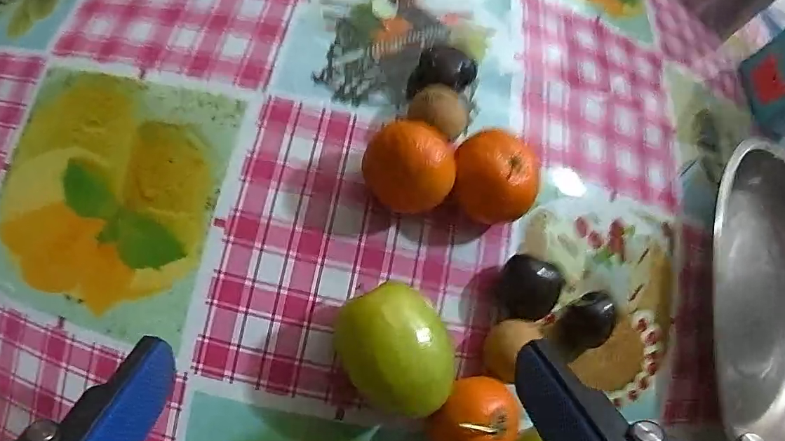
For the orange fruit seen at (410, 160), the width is four centimetres.
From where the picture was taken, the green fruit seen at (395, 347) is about thirteen centimetres away.
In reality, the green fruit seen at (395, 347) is four centimetres wide.
